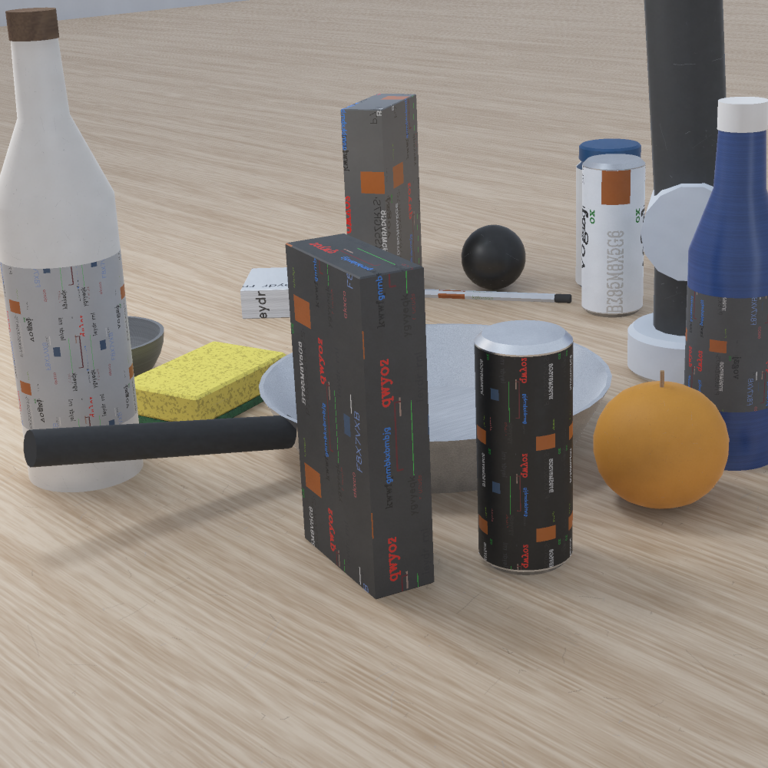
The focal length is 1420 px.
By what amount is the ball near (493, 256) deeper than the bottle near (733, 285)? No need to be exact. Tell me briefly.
Roughly 0.4 metres.
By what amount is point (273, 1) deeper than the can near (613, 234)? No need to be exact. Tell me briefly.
Roughly 3.4 metres.
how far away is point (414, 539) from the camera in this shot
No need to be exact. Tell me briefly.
Its depth is about 0.8 metres.
